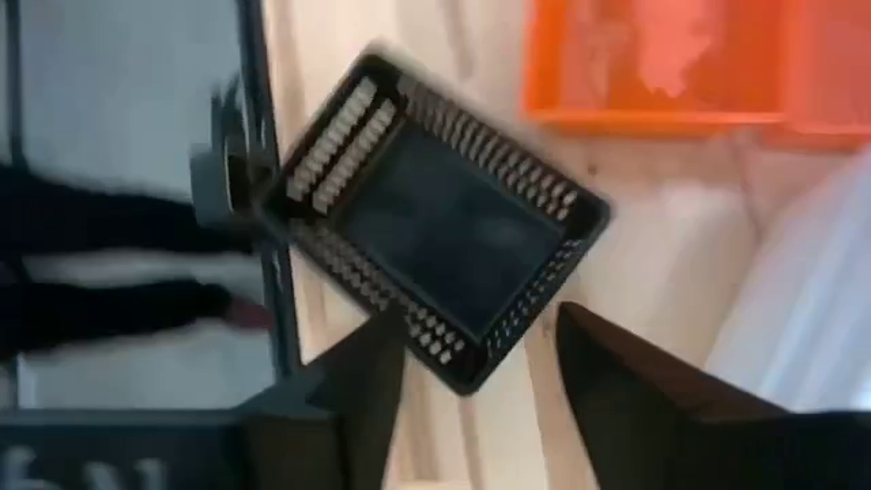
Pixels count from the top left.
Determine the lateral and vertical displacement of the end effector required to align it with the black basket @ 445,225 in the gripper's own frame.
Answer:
0.2 in left, 1.2 in down
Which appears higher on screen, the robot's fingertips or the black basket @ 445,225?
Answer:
the black basket @ 445,225
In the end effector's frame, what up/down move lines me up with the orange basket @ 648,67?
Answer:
2.5 in up
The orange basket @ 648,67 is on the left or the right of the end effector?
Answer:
right
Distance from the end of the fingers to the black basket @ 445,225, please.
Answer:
6.9 in
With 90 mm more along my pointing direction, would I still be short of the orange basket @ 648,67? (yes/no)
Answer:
yes
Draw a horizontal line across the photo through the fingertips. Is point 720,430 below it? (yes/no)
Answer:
yes
